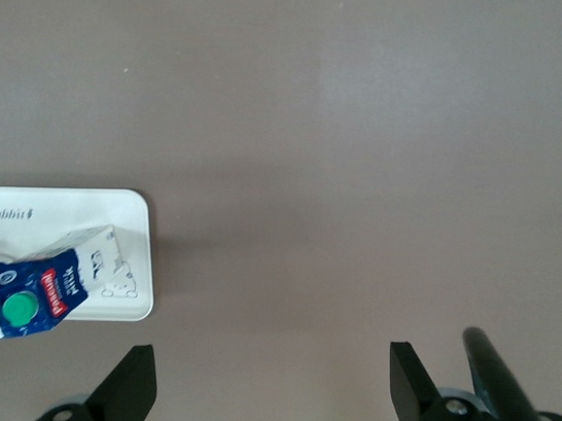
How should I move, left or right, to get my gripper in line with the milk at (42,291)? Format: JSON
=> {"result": "left"}
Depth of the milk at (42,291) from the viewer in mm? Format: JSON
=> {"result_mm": 463}
